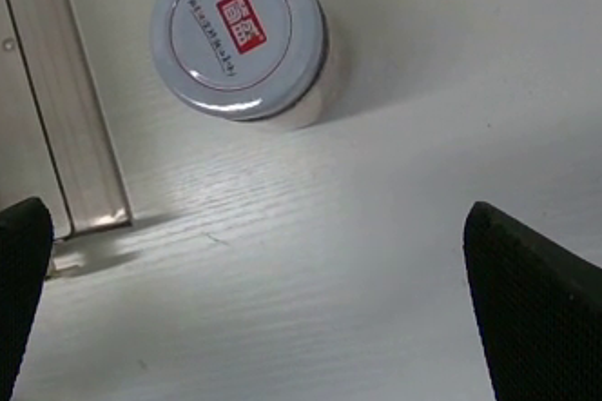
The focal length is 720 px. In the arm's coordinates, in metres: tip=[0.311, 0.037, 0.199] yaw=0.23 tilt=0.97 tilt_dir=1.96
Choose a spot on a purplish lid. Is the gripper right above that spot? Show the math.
Purplish lid: pixel (234, 33)
Spot straight below the gripper: (367, 198)
Offset right in the picture ≈ -0.032 m
Offset up in the picture ≈ 0.059 m
Picture right, in the arm's axes = (cos(yaw), sin(yaw)) = (cos(0.23), sin(0.23)) = (0.974, 0.228)
Picture up, in the arm's axes = (-sin(yaw), cos(yaw)) = (-0.228, 0.974)
Move = offset right * picture right + offset up * picture up = -0.032 * (0.974, 0.228) + 0.059 * (-0.228, 0.974) = (-0.045, 0.050) m
New position = tip + move = (0.311, 0.037) + (-0.045, 0.050) = (0.266, 0.087) m
Length of the move = sqrt((-0.045)^2 + 0.050^2) = 0.067 m
Lined up (within 0.02 m)? 0.067 >= 0.02, so no
